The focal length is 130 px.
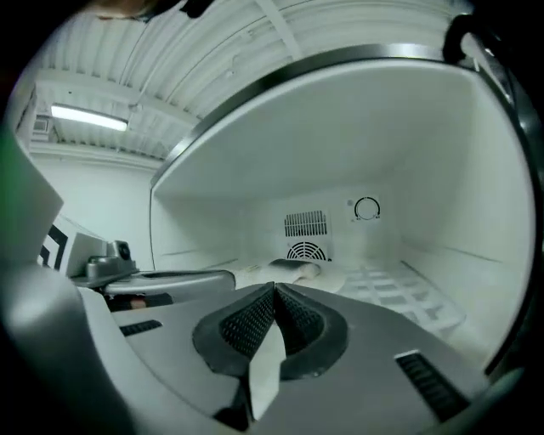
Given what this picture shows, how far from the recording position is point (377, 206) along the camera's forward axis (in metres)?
0.204

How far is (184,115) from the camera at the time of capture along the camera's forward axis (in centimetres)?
169.3

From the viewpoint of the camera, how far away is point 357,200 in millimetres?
224

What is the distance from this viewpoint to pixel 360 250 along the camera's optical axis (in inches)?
8.64

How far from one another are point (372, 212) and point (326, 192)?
10.0cm

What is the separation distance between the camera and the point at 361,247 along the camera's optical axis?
219 mm

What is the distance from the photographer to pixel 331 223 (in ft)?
0.815

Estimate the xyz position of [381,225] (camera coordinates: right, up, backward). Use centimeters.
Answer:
(20.7, -1.1, -20.1)

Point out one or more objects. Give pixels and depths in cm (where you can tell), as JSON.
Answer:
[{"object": "round dial", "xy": [367, 209], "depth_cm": 21.4}, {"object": "round fan vent", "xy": [306, 251]}, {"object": "slotted grille", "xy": [306, 224], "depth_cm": 27.4}, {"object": "white slatted rack", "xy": [399, 293]}]

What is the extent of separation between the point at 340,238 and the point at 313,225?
0.062 m

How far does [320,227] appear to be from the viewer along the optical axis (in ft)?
0.849

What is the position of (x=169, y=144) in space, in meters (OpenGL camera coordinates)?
(-2.506, 1.833, -2.391)

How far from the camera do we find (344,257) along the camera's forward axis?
0.766 feet
